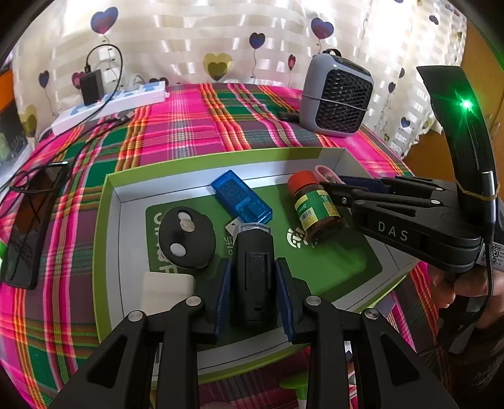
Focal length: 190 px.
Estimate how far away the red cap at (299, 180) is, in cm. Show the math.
Real size ≈ 2.6 cm
Endpoints: (287, 187), (314, 174)
Size in pixels = √((314 − 287)² + (187 − 174)²) = 30 px
Distance = focal length × real size ÷ size in pixels = 190 × 2.6 ÷ 30 = 16.5 cm
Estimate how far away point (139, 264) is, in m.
0.119
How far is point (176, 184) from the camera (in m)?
0.156
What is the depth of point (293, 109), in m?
0.330
